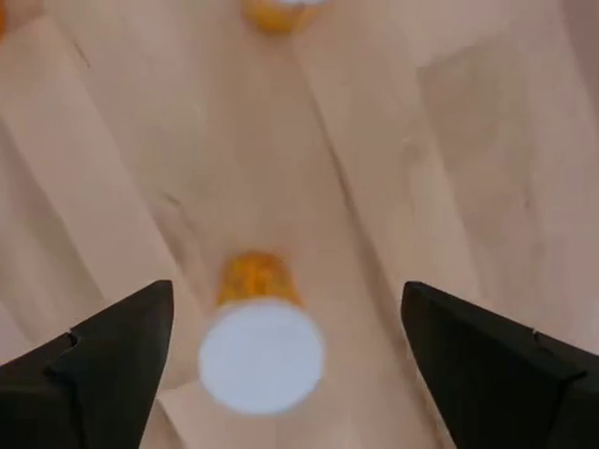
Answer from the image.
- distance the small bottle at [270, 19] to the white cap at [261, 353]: 14.0 centimetres.
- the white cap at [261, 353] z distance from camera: 15.1 centimetres.
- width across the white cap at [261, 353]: 4.6 centimetres.
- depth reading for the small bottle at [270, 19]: 17.6 centimetres.
